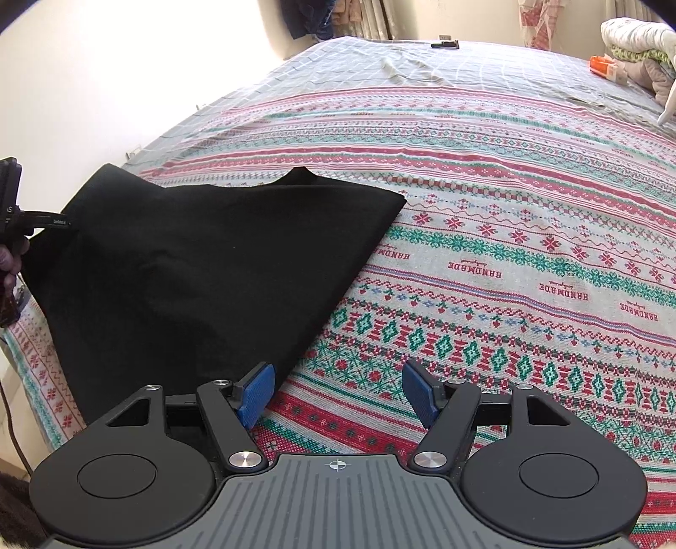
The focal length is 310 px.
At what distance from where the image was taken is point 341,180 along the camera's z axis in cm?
30.5

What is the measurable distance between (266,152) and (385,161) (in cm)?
20.0

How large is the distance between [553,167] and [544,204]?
0.087 meters

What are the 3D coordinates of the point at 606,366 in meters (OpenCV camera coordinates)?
(0.166, 0.046, 0.141)

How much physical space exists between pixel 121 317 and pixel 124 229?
0.142m

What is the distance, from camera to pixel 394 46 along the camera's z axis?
1.018 meters

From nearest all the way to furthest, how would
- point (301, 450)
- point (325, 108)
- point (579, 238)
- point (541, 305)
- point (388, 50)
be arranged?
point (301, 450) < point (541, 305) < point (579, 238) < point (325, 108) < point (388, 50)

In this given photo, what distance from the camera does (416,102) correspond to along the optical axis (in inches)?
18.17

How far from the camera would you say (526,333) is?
0.171 m

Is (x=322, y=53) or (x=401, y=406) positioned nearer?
(x=401, y=406)

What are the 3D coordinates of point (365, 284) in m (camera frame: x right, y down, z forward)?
(0.018, -0.006, 0.226)

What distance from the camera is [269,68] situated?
1754 millimetres

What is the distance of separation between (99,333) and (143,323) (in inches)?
2.42

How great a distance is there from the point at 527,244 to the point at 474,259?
0.168 ft

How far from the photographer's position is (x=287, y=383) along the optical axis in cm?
18.7

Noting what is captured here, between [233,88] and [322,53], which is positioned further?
[233,88]

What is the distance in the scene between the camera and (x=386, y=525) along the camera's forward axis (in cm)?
4.0

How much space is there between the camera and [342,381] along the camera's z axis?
0.181 metres

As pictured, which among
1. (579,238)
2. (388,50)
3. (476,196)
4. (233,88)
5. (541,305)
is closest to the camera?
(541,305)

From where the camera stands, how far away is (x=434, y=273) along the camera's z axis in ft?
0.716

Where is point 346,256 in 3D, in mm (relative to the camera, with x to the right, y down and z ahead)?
(4, -26, 230)

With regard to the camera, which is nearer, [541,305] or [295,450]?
[295,450]

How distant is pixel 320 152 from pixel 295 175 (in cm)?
10.2
